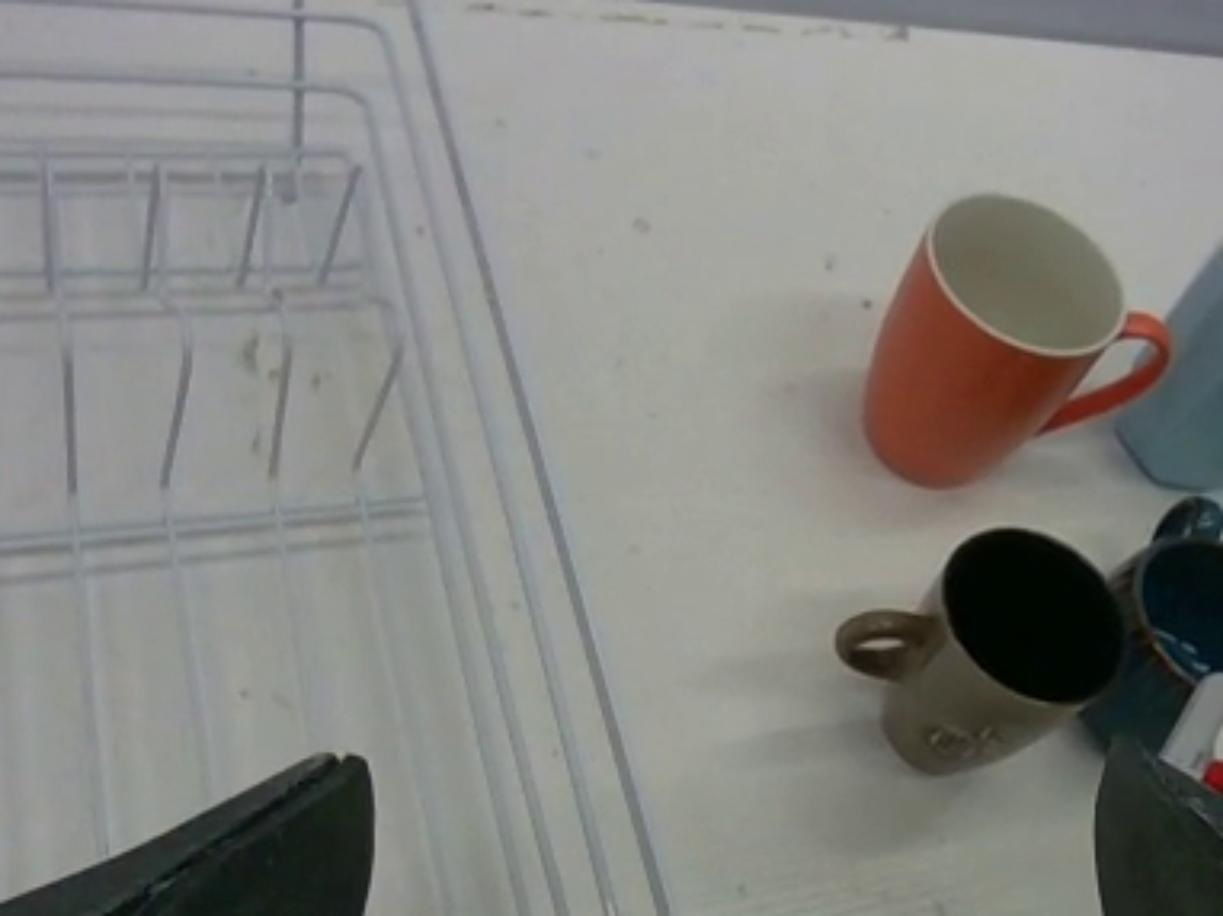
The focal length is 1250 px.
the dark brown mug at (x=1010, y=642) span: 9.0cm
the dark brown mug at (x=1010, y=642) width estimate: 6.2cm
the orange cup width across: 10.7cm
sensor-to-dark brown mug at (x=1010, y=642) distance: 44.8cm
